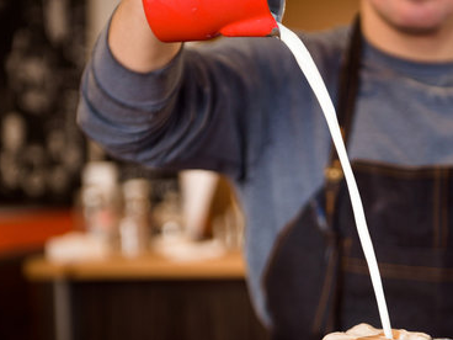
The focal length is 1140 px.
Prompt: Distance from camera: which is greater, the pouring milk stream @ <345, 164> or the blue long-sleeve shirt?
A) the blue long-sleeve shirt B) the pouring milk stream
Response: A) the blue long-sleeve shirt

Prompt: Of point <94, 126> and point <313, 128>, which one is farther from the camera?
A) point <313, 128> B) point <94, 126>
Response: A) point <313, 128>

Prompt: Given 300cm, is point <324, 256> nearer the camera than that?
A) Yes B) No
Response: A) Yes

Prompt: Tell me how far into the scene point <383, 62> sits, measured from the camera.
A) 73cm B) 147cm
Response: B) 147cm

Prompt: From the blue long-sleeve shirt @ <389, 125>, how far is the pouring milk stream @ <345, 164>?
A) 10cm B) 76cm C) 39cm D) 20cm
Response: C) 39cm

